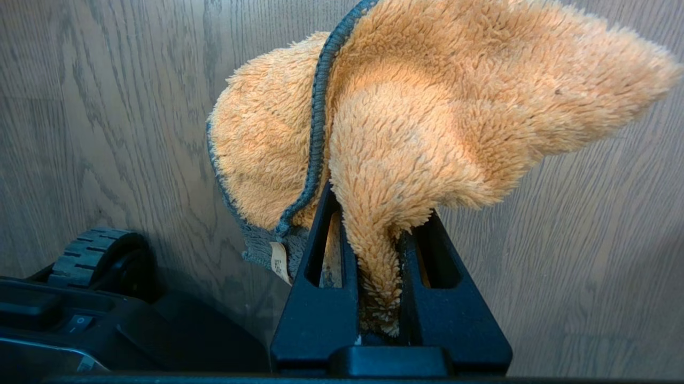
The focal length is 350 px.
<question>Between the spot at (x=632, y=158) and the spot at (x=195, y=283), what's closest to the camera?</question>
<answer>spot at (x=632, y=158)</answer>
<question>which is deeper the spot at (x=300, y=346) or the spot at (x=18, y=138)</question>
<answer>spot at (x=18, y=138)</answer>
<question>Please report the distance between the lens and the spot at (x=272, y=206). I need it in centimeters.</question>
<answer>12.5</answer>
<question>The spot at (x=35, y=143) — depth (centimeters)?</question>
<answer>47.6</answer>
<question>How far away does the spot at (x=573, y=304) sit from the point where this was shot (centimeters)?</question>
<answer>51.0</answer>
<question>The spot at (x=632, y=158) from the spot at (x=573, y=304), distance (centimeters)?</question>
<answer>22.5</answer>
